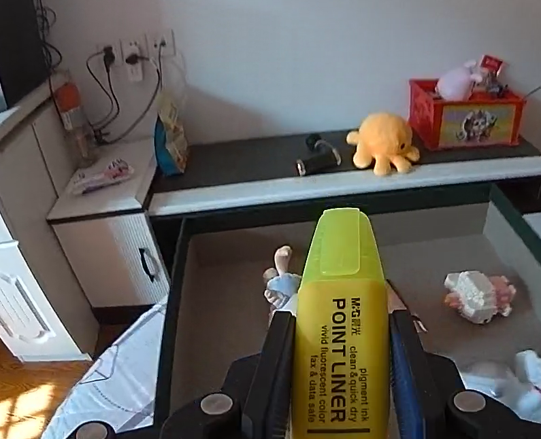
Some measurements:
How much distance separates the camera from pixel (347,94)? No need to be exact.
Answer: approx. 128 cm
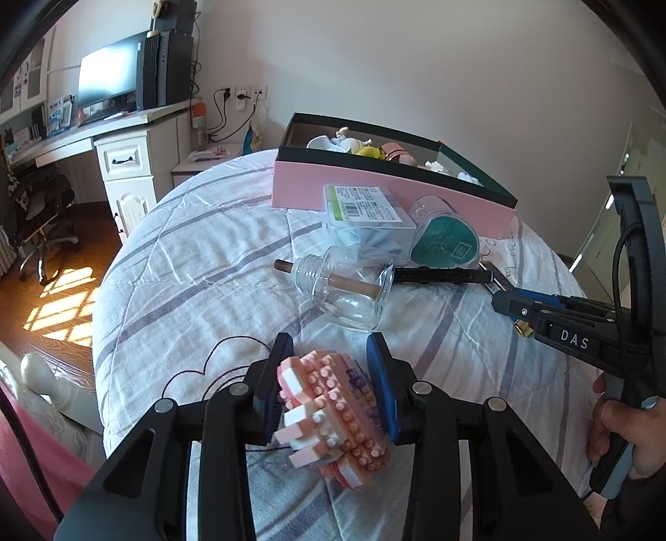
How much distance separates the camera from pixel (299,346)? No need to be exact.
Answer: approx. 13 cm
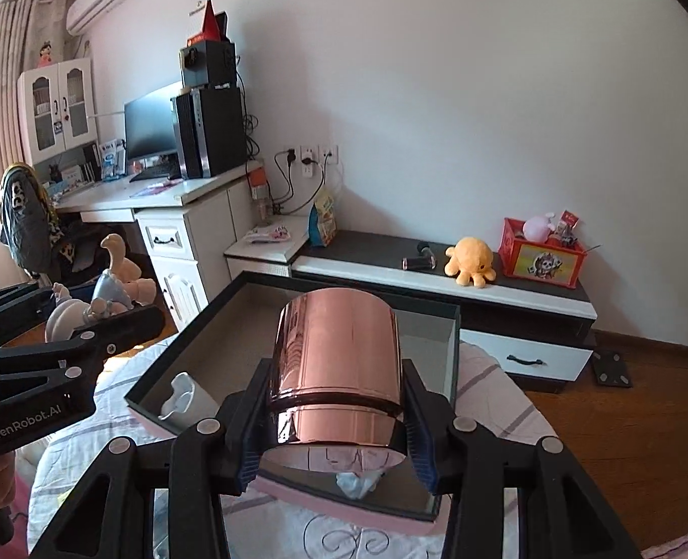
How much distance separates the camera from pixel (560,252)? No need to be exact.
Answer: approx. 95 cm
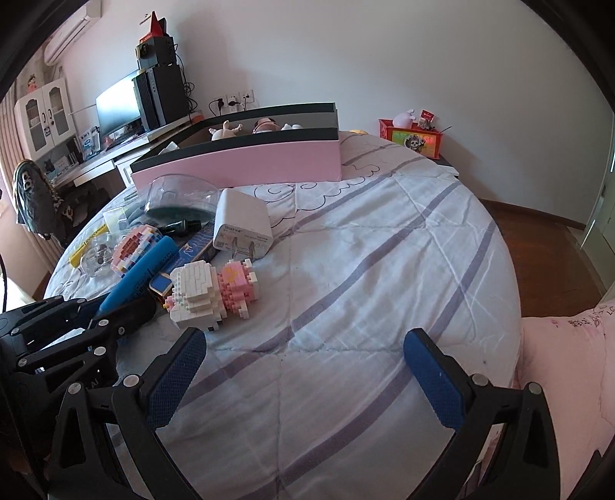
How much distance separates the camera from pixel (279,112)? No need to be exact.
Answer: approx. 38 cm
